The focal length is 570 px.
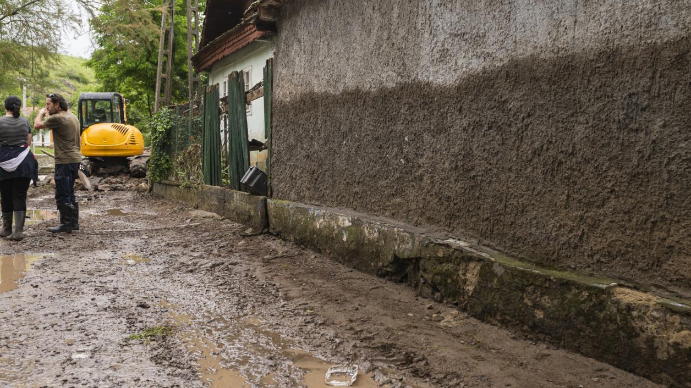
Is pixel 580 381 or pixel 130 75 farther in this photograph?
pixel 130 75

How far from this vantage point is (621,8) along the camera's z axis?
299 centimetres

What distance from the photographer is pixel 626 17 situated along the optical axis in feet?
9.76

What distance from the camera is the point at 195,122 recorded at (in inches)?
477

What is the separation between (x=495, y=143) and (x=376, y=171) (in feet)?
5.66

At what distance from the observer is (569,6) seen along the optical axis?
332cm

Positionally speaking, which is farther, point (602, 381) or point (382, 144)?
point (382, 144)

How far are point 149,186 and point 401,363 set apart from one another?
1315 cm

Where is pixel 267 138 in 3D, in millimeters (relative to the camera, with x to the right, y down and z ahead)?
(-1147, -812, 8368)

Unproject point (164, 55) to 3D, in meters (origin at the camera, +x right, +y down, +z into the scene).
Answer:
(-8.50, -6.52, 26.99)

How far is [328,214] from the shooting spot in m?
6.02

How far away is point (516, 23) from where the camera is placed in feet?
12.3

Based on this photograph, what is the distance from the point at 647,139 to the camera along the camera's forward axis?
9.40ft

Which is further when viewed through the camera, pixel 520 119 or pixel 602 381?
pixel 520 119

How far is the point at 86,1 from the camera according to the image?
14.0 metres

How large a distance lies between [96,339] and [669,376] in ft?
10.7

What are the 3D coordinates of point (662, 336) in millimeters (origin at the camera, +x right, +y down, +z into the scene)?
(1517, 683, 2680)

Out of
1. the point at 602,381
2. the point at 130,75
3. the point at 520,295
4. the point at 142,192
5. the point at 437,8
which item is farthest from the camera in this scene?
the point at 130,75

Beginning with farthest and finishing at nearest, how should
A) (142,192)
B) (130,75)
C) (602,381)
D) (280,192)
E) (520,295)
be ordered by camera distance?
1. (130,75)
2. (142,192)
3. (280,192)
4. (520,295)
5. (602,381)

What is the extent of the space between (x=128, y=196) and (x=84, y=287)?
412 inches

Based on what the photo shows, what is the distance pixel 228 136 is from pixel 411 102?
551cm

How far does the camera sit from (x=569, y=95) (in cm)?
333

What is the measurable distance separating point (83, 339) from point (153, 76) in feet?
89.8
